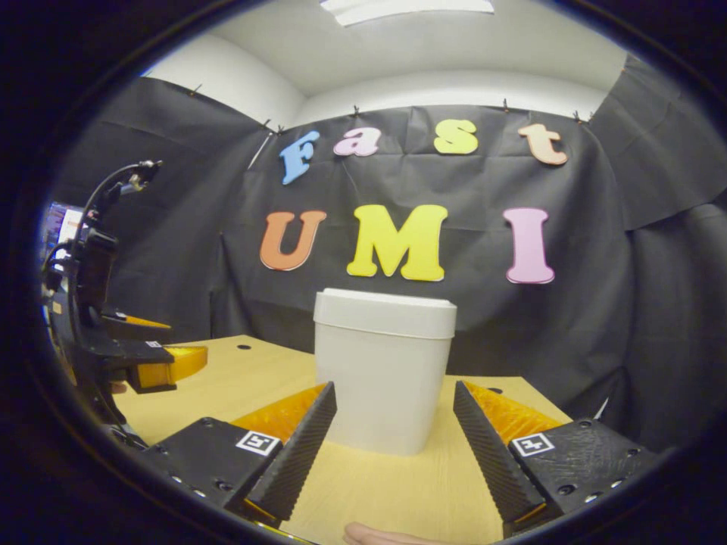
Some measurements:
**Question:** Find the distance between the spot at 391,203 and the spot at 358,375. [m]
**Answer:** 0.747

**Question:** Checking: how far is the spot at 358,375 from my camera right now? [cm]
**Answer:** 30.6

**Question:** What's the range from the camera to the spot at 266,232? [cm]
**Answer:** 105.8

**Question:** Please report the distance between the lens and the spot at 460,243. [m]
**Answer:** 0.769

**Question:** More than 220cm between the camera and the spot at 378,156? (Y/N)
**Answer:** N

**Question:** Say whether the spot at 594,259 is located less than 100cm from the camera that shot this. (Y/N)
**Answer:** Y

